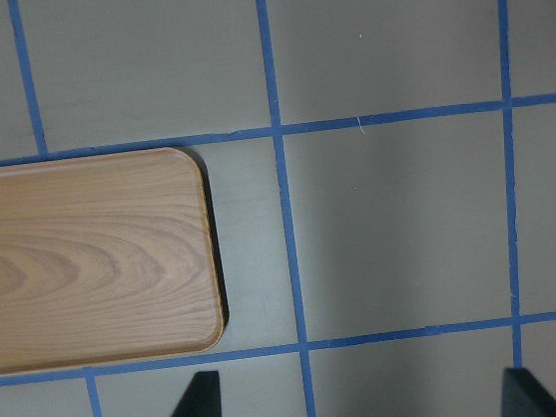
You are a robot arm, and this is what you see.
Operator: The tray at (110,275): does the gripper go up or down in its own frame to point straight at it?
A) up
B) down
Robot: B)
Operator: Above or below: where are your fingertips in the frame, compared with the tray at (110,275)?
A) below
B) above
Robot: A)
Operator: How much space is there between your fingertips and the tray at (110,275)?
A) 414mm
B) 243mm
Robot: A)
